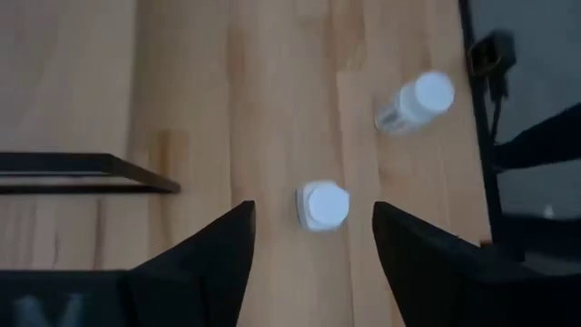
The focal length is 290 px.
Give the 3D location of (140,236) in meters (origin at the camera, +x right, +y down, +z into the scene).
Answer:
(-0.168, 0.077, 0.322)

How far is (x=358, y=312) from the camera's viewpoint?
346 mm

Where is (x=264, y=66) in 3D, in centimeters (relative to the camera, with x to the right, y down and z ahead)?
(-3.5, -12.7, 37.4)

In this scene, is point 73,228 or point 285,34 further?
point 285,34

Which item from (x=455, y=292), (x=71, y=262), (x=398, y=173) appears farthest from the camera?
(x=398, y=173)

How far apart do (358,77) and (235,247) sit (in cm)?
35.8

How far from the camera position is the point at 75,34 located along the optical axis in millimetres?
342

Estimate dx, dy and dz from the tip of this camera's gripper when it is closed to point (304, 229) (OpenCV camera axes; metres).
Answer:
(0.004, 0.056, 0.242)

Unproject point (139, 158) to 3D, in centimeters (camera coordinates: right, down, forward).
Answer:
(-17.5, -0.9, 33.4)

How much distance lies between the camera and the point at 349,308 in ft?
1.132

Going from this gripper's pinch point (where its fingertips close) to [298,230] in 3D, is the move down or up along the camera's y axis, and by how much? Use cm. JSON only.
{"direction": "down", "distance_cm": 5.7}

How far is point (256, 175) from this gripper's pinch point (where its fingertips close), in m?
0.249

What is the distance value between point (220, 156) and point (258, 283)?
0.503 feet

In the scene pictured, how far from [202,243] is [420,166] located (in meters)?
0.369

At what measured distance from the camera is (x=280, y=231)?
34.7cm

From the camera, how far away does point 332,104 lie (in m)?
0.381

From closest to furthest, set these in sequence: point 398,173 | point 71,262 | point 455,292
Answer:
point 455,292 → point 71,262 → point 398,173

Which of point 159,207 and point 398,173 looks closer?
point 159,207

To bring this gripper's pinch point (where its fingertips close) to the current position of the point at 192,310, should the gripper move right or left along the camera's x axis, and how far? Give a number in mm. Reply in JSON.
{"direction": "left", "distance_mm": 29}

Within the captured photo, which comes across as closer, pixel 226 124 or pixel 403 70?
pixel 226 124

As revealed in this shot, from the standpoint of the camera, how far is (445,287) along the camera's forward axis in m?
0.066

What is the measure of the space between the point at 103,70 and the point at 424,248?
1.287 feet

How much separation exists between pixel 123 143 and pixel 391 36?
374mm

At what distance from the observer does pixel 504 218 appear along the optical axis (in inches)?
15.52

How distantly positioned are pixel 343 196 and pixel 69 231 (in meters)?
0.292

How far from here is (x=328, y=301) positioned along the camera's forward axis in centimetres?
34.3

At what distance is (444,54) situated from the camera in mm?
418
